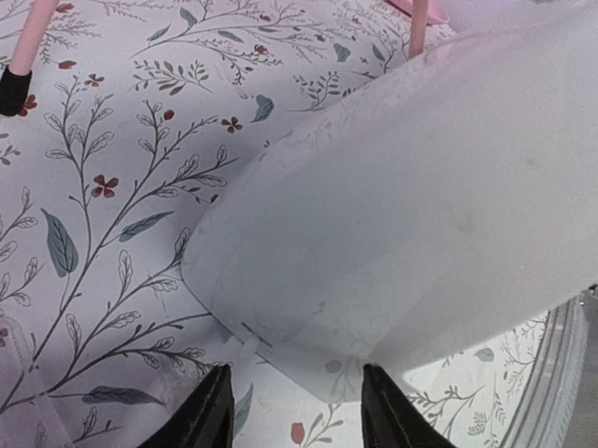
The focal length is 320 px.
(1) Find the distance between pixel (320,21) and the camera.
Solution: 28.5 centimetres
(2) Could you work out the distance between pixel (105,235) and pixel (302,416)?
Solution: 12.6 centimetres
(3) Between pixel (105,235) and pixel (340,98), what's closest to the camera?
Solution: pixel (105,235)
